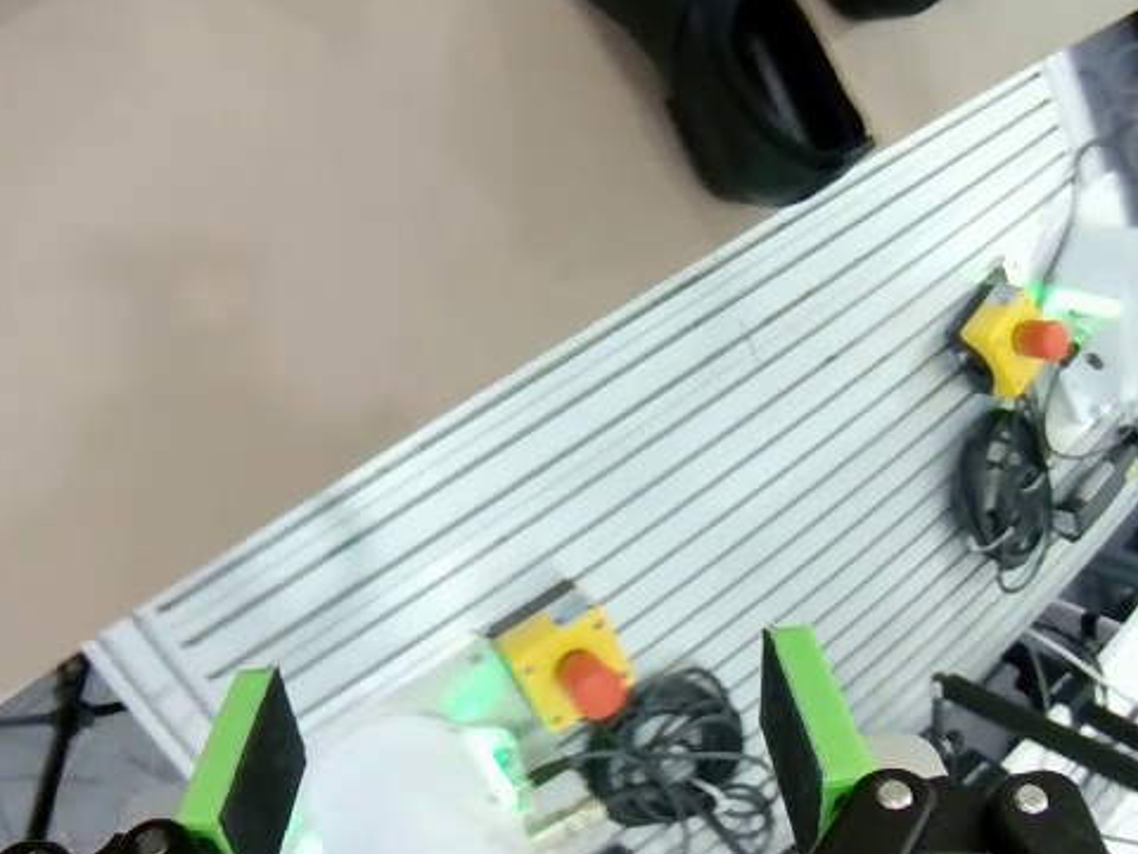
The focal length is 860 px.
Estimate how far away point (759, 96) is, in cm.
37.9
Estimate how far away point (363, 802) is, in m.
0.517
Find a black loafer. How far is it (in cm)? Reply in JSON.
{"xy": [774, 129], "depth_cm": 37.7}
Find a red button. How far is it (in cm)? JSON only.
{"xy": [598, 691], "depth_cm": 54.6}
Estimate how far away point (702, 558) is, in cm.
67.6
